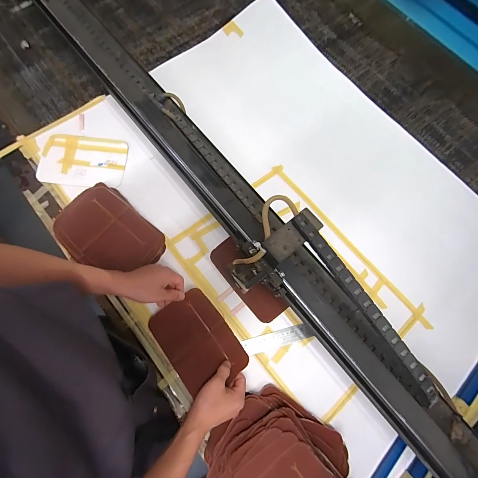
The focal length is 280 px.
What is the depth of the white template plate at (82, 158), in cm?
67.3
